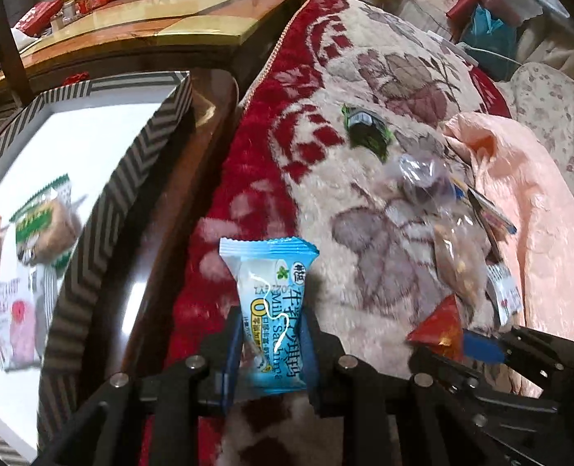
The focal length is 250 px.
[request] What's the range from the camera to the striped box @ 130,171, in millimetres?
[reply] 132
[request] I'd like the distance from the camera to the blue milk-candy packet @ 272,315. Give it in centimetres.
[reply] 10.2
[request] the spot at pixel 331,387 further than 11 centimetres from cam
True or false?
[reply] false
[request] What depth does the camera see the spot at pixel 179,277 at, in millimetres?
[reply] 151
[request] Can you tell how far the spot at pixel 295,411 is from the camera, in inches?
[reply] 4.7
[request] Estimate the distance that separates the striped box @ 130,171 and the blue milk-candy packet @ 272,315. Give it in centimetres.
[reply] 12.1
